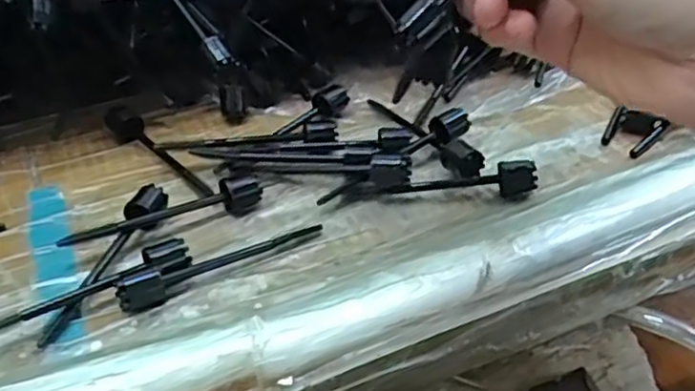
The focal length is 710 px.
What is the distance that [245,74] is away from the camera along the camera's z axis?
0.380 metres

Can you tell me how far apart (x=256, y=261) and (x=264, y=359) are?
0.066 m

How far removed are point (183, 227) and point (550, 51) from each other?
0.558ft

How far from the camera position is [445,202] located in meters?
0.321

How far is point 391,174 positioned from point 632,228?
101mm

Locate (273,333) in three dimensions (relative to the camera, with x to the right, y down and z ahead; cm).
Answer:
(-2.5, 4.6, 23.7)

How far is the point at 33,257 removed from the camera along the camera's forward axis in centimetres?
29.6

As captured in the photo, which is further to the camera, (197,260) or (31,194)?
(31,194)

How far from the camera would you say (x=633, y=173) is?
12.27 inches

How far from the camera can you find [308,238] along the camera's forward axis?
30.5cm

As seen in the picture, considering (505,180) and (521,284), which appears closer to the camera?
(521,284)

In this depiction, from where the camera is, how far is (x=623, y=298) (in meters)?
0.282

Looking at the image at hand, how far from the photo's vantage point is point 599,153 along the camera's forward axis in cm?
34.7

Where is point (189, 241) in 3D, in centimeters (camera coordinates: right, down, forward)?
(-6.8, 2.0, 30.5)

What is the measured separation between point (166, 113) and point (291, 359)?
0.199 m

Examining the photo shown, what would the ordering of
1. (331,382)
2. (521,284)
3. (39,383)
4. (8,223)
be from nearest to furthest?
1. (39,383)
2. (331,382)
3. (521,284)
4. (8,223)

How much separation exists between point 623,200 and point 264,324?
0.155 meters

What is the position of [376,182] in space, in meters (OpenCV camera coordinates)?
(0.013, -0.006, 0.314)

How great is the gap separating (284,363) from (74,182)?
6.43 inches

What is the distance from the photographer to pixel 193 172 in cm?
33.4

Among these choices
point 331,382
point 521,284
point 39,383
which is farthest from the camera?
point 521,284

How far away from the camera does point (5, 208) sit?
322 mm
